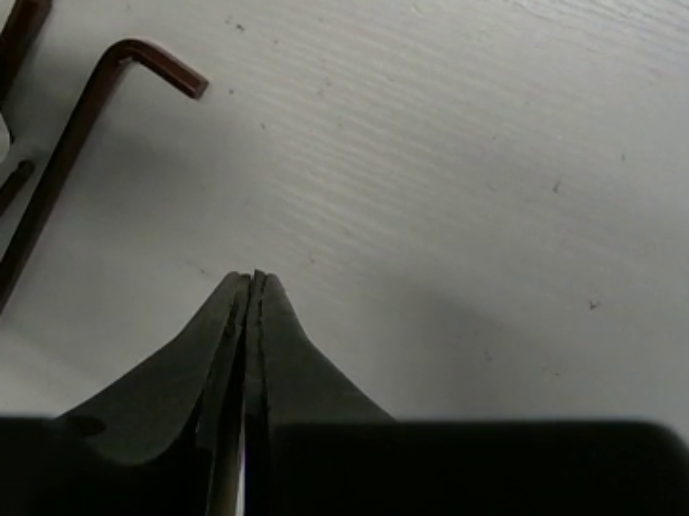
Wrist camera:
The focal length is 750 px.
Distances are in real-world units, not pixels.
The distance separating the spot at pixel (120, 315) and the spot at pixel (610, 294) is roughly 18.6 centimeters.
In the real scene, the spot at pixel (428, 321) and the spot at pixel (173, 289) are separated by 10.0 centimeters, point to point.
Seen from the camera, the spot at pixel (581, 31) lies at a depth of 23.2 centimeters.
The distance between the lens and the spot at pixel (173, 289) is 29.2 centimeters.
